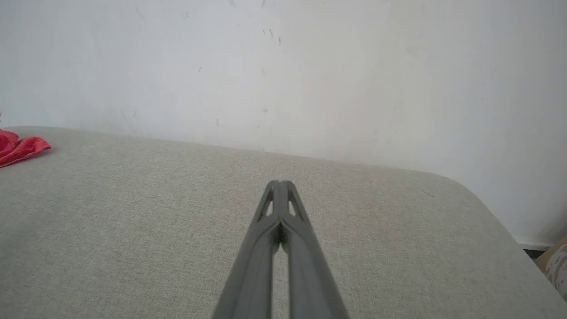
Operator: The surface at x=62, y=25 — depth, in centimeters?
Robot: 48.1 centimeters
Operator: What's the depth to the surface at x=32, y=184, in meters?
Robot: 0.305 meters
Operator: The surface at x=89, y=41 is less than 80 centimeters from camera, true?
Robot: Yes
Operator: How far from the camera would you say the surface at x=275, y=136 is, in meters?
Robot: 0.581 meters
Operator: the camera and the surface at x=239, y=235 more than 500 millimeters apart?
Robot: No
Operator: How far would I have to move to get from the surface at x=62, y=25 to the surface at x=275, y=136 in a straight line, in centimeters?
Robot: 55.9 centimeters
